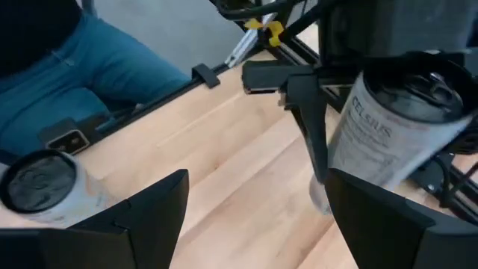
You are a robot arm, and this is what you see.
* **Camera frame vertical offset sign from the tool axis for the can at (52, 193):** down
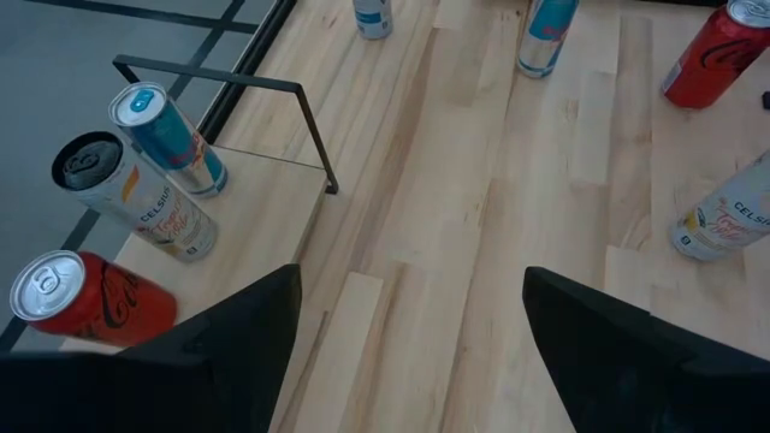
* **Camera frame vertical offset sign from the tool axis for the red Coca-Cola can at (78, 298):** down
